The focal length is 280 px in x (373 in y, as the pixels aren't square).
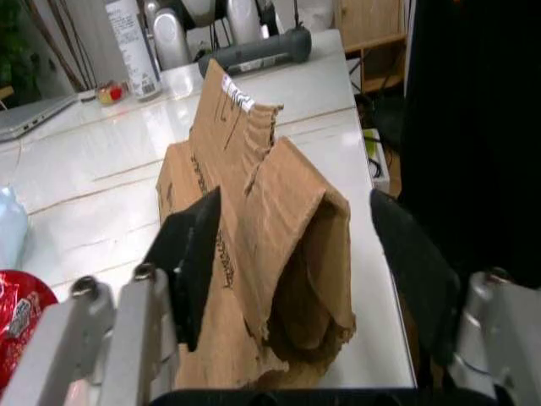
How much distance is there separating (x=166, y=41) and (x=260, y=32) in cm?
27.9

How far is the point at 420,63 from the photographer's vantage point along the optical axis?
0.877ft

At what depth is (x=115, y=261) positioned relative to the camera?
0.234 meters

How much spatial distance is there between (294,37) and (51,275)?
1.370 feet

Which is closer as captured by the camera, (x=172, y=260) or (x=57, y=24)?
(x=172, y=260)

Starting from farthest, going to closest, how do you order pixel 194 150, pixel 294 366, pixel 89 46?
pixel 89 46
pixel 194 150
pixel 294 366

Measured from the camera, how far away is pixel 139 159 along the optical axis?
37.5 centimetres

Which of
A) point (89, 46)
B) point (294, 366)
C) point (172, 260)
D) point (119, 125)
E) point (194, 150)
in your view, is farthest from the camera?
point (89, 46)

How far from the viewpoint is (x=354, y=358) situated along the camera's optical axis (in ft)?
0.452

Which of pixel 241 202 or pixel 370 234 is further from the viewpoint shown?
pixel 370 234

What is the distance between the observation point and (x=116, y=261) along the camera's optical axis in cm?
23.4

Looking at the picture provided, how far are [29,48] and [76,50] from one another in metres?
0.477

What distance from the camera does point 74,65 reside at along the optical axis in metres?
2.304

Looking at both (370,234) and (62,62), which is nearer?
(370,234)

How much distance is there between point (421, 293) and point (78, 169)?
46.2 cm

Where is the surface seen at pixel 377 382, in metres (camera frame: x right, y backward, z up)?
(0.052, -0.131, -0.064)

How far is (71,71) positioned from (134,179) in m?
2.558

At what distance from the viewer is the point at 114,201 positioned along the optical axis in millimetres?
309

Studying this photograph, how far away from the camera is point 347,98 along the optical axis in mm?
357

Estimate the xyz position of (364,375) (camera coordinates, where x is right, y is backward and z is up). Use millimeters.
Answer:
(46, -132, -62)

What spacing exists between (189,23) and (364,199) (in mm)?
794

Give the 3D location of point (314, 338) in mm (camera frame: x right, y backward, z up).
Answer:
(22, -129, -47)

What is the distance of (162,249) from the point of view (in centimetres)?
9.5
